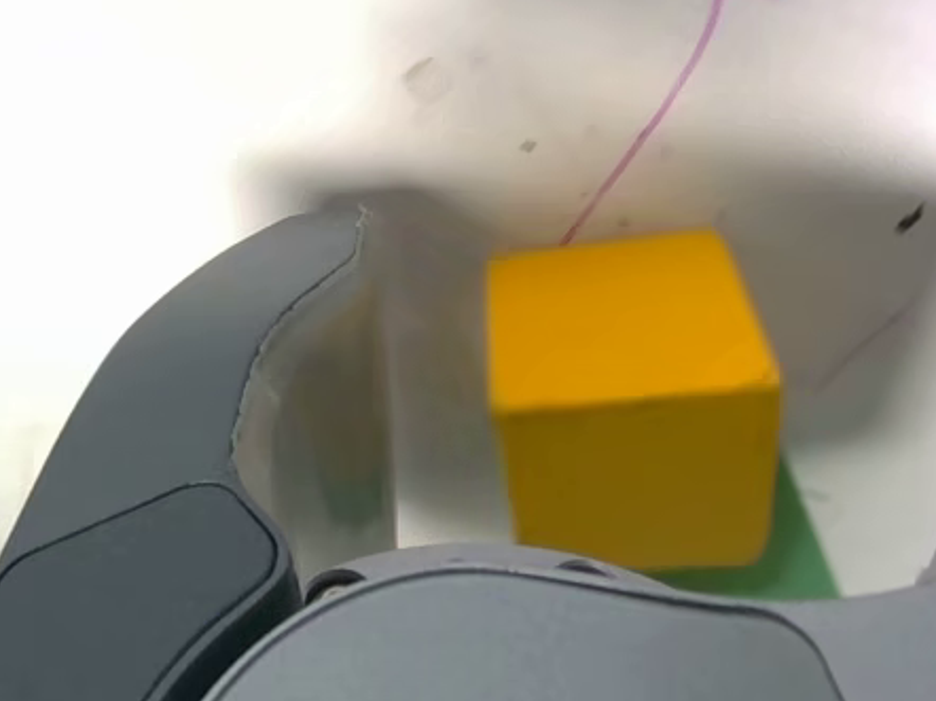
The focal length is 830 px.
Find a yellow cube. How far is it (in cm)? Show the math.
Pixel: (634, 369)
Edge pixels: (492, 410), (777, 395)
Apparent span = √((777 - 492)² + (410 - 395)²) = 285 px
Actual span ≈ 3.9 cm
Distance from the camera = focal length · actual span / apparent span = 830 · 3.9 / 285 = 11.4 cm
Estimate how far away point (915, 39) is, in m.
0.12
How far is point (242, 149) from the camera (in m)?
0.14
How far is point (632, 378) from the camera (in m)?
0.12
